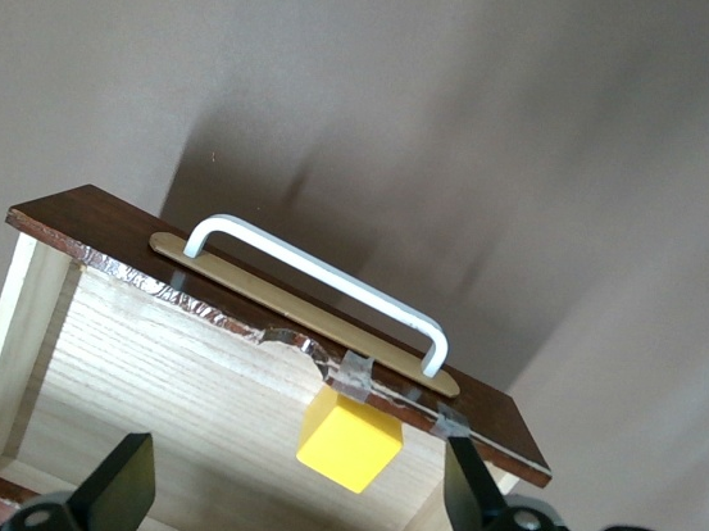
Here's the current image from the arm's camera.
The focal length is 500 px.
[request] Pushing the yellow block located at (349, 440) over toward the handle located at (228, 225): left or right, camera view?
[reply] left
[request] Which of the yellow block located at (349, 440) or the handle located at (228, 225) leaves more empty space between itself and the top of the image?
[reply] the yellow block
[request] If the camera were centred on the handle located at (228, 225) and should pan to centre the yellow block located at (349, 440), which pan direction would be an error, left or right?
[reply] left
